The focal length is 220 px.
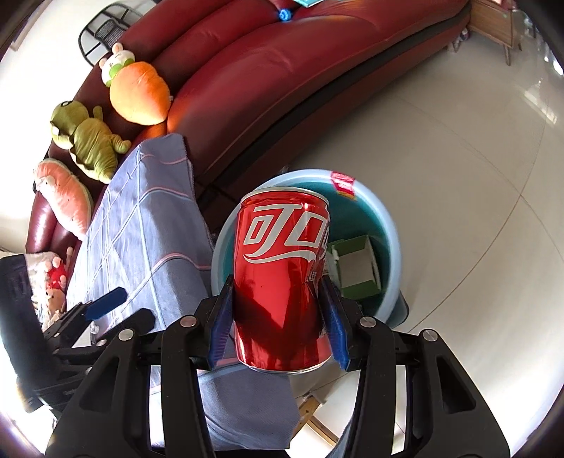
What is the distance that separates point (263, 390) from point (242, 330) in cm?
13.9

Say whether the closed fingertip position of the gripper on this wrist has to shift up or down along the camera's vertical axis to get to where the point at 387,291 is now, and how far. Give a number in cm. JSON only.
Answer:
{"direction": "down", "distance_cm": 2.4}

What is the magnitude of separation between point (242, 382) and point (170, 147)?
517 millimetres

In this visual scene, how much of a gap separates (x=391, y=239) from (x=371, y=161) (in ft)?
1.917

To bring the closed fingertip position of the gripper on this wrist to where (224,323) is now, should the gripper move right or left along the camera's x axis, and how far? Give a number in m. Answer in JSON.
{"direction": "left", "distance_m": 0.025}

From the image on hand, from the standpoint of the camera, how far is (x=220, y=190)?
64.0 cm

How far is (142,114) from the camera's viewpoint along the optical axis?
0.655 m

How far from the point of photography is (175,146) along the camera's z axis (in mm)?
470

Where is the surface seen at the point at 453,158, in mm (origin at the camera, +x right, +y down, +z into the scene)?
(594, -234, 533)

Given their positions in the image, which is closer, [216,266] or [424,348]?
[424,348]

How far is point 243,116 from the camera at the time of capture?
0.474 m

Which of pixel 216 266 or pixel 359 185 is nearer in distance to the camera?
pixel 359 185

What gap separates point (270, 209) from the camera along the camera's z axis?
0.336ft

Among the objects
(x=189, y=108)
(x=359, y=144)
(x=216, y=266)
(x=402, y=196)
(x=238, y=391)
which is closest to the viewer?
(x=238, y=391)

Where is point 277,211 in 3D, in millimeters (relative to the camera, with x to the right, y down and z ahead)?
(-1, -7, 101)

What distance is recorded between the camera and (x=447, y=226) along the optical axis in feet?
1.637

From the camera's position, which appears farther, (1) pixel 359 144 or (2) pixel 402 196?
(1) pixel 359 144

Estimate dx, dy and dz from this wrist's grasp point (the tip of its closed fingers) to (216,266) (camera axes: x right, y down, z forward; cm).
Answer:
(-8.4, 1.7, 14.9)

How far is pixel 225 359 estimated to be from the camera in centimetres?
19.0

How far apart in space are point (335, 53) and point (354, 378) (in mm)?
910

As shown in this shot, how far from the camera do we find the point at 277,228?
0.099m

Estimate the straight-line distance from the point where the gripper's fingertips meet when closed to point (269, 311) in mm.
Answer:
38

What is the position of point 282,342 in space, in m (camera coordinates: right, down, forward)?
(0.002, 0.052, 0.088)

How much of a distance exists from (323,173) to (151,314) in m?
0.229

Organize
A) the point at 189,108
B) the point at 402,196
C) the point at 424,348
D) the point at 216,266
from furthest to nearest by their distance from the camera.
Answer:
1. the point at 402,196
2. the point at 189,108
3. the point at 216,266
4. the point at 424,348

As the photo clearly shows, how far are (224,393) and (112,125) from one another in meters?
1.060

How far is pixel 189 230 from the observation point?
0.327 m
